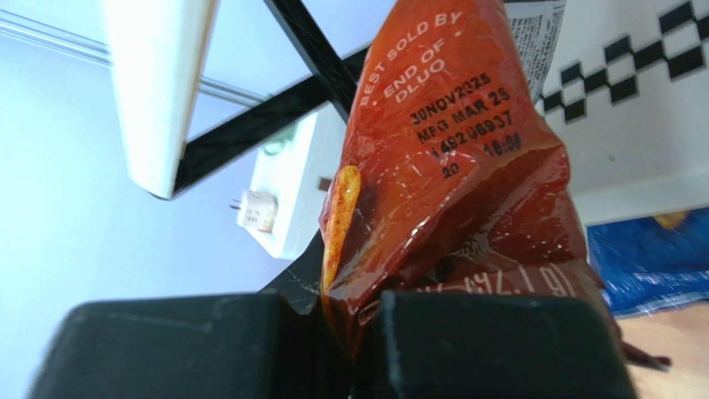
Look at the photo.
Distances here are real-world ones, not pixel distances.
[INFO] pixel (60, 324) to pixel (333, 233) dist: 0.788 m.
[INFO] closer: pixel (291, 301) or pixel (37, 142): Pixel (291, 301).
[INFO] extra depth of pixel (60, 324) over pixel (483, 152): 0.560 m.
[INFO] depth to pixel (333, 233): 0.082 m.
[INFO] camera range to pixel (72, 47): 0.659 m.
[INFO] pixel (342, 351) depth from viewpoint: 0.070 m.
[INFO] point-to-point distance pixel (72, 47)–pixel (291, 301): 0.826 m.
